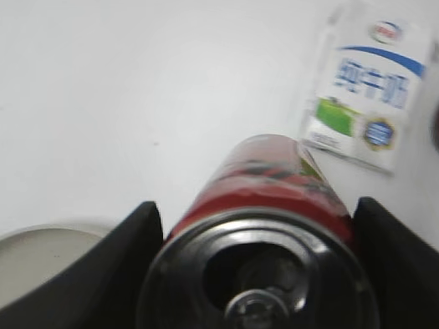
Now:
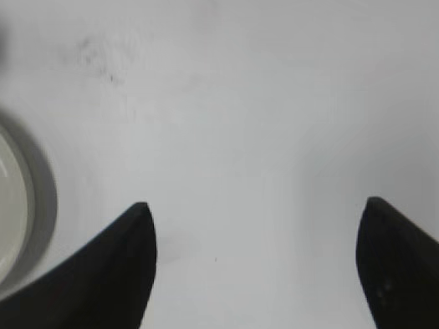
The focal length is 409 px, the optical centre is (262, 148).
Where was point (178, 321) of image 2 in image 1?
out of view
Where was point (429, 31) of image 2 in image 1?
out of view
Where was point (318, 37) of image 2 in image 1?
out of view
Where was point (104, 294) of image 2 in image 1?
on the gripper
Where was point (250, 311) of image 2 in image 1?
out of view
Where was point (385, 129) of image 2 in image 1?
out of view
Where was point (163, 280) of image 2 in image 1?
out of view
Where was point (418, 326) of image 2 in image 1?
on the gripper
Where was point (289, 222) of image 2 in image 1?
out of view
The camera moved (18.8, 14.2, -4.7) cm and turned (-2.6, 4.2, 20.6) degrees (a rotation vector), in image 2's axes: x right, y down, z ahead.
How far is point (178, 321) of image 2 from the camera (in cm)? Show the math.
Match in image 1: out of view, so can't triangulate
Depth ≈ 38.1 cm
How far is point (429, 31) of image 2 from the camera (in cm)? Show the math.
Match in image 1: out of view, so can't triangulate
Depth ≈ 37.0 cm
